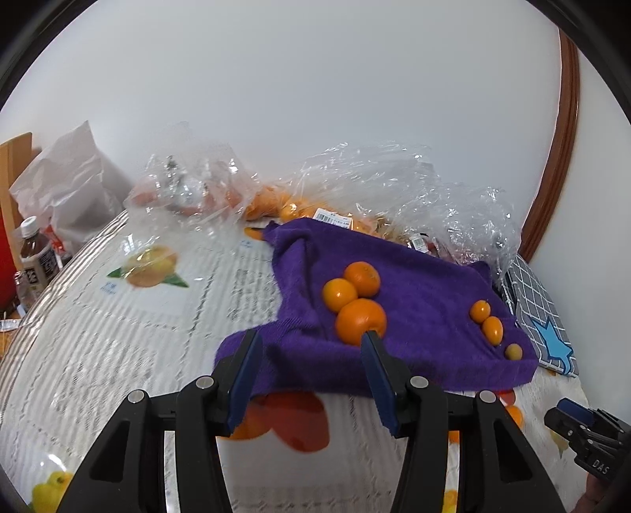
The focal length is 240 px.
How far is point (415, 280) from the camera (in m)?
0.34
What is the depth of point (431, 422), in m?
0.06
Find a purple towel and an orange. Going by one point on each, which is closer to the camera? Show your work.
Purple towel: at (426, 296), depth ≈ 30.6 cm
Orange: at (362, 316), depth ≈ 18.3 cm
Depths: 18.3 < 30.6
Closer: orange
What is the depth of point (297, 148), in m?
0.40
